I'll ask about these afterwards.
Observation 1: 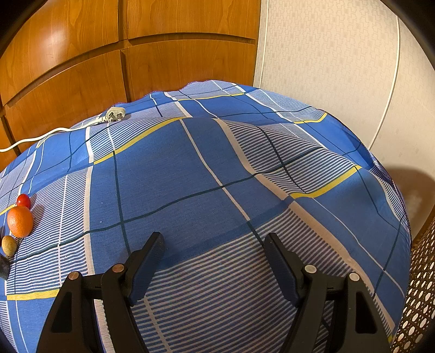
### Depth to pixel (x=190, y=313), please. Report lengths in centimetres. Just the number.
8.2

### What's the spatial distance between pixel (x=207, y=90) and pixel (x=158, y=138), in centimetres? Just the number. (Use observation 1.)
26.7

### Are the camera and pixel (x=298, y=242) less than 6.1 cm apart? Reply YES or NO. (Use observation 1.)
NO

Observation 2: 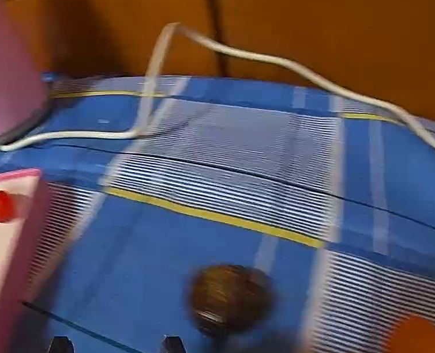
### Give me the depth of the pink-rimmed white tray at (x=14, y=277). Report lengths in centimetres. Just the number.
18.3

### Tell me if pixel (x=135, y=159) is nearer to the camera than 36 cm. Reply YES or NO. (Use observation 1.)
YES

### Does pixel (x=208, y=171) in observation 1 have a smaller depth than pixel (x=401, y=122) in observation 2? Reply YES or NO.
YES

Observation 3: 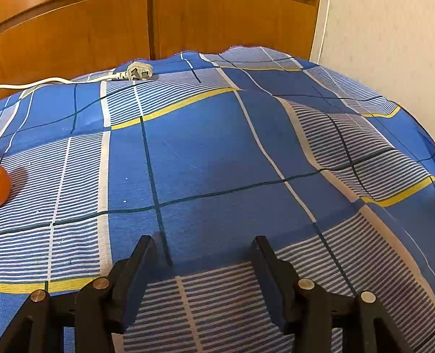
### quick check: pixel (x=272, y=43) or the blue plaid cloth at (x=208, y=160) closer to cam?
blue plaid cloth at (x=208, y=160)

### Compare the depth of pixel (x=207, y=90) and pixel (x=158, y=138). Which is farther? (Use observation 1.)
pixel (x=207, y=90)

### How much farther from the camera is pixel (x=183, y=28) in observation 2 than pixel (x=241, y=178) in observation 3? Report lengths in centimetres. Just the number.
15.8

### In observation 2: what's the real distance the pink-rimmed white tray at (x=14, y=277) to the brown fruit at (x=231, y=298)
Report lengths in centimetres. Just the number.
13.0

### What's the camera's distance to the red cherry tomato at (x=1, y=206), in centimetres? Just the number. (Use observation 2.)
23.7

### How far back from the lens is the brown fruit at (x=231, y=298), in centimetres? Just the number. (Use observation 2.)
17.5

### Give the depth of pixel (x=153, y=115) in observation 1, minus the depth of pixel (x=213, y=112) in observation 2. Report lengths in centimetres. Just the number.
-8.7

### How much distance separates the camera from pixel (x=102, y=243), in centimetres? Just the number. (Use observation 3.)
11.6

